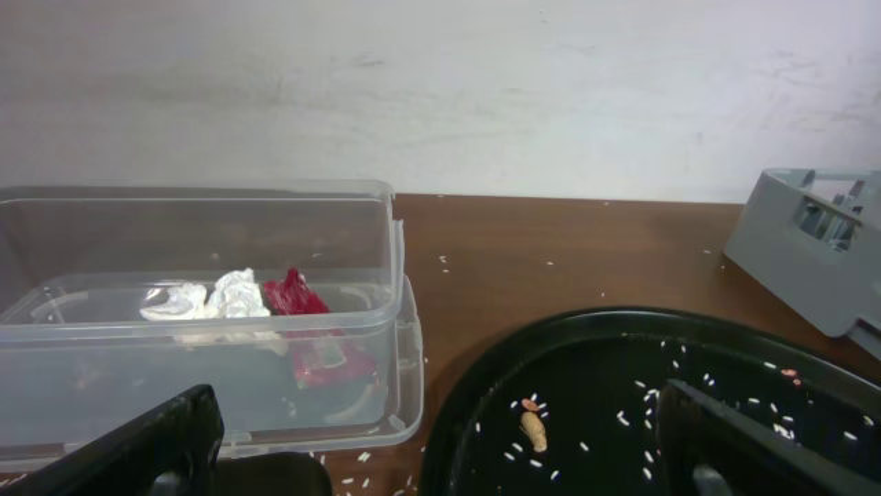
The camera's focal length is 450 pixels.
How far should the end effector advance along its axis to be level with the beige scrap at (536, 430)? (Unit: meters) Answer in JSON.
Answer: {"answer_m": 0.135}
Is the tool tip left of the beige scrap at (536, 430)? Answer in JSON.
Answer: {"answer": true}
